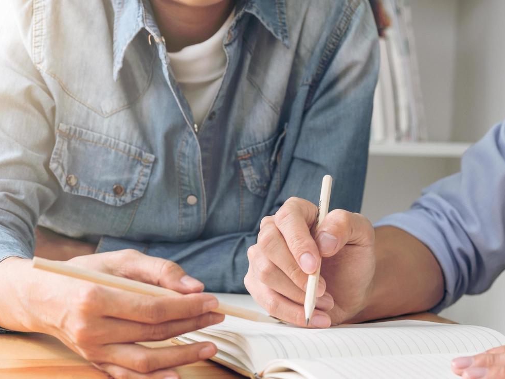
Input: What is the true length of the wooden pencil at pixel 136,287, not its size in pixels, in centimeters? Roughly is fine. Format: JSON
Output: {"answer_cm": 18}
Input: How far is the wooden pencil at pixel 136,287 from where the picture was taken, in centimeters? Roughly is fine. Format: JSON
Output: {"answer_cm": 78}
